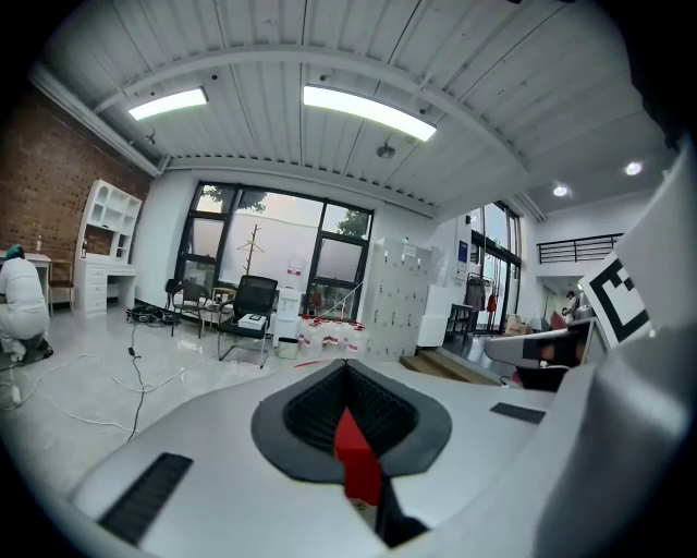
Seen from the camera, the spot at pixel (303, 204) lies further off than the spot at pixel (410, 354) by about 1.3 ft.
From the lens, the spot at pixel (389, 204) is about 8.9 ft away.
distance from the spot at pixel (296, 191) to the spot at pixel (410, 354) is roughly 11.0 ft
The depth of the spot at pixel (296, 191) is 8.7 ft.
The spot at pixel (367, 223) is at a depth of 9.7 ft.
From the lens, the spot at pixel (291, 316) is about 7.0 ft away.
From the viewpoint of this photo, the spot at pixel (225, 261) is 8.1 ft away.
